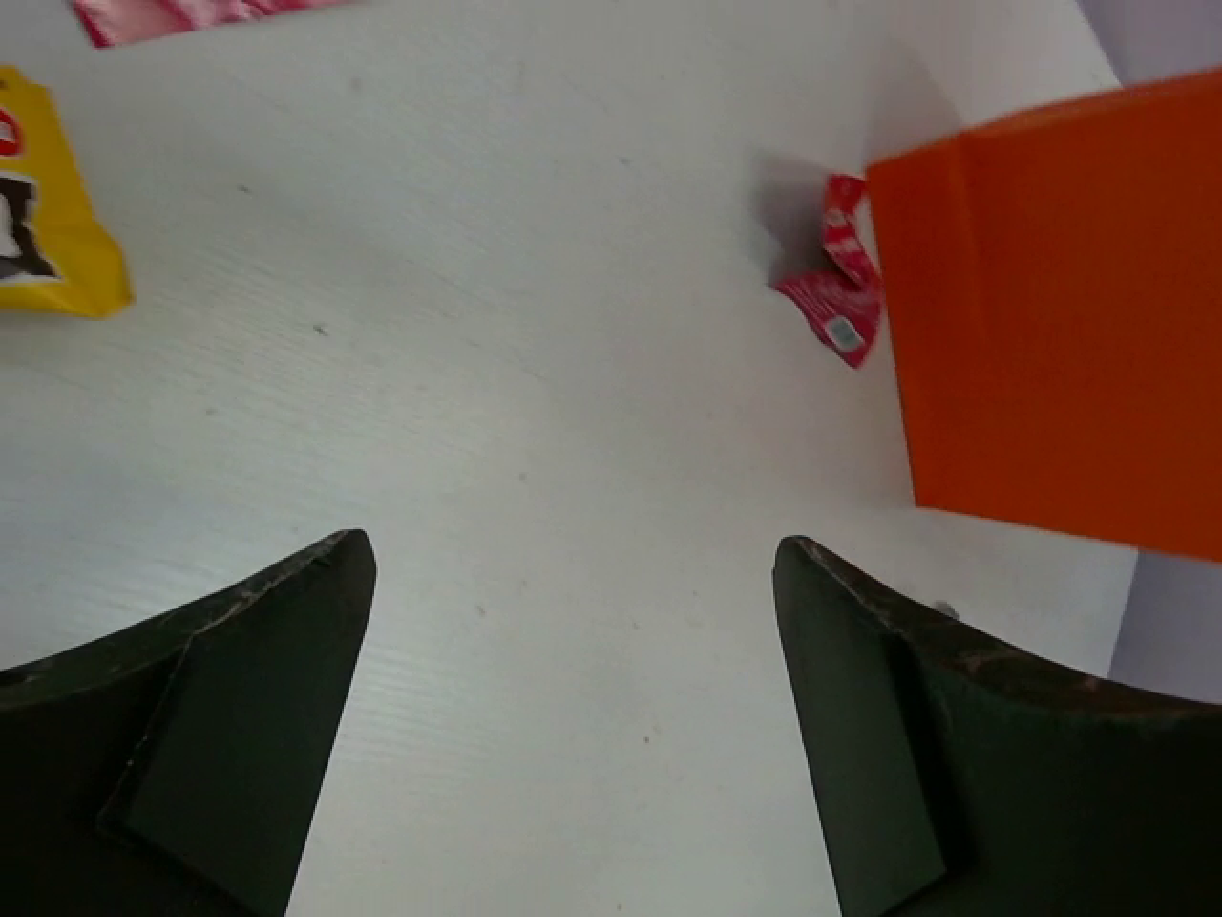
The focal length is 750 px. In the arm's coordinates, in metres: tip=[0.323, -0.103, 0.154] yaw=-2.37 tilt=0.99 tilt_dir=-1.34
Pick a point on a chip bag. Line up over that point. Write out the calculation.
Chip bag: pixel (62, 266)
Going straight down, the gripper lands at: (336, 487)
Offset right in the image ≈ -0.077 m
Offset up in the image ≈ 0.063 m
Image right, in the arm's axes = (cos(yaw), sin(yaw)) = (cos(-2.37), sin(-2.37)) = (-0.717, -0.697)
Image up, in the arm's axes = (-sin(yaw), cos(yaw)) = (0.697, -0.717)
Move = offset right · image right + offset up · image up = -0.077 · (-0.717, -0.697) + 0.063 · (0.697, -0.717) = (0.099, 0.008) m
Goal = tip + move = (0.323, -0.103) + (0.099, 0.008) = (0.422, -0.095) m
Distance to move = √(0.099² + 0.008²) = 0.099 m
Lined up to begin with (within 0.02 m)? 0.099 ≥ 0.02, so no
